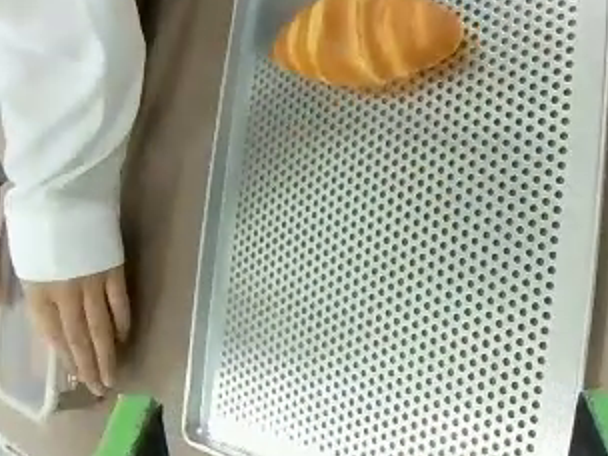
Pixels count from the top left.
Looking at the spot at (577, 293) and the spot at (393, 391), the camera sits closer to the spot at (577, 293).
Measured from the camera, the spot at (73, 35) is 47.7cm away.
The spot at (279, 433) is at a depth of 49.5cm.
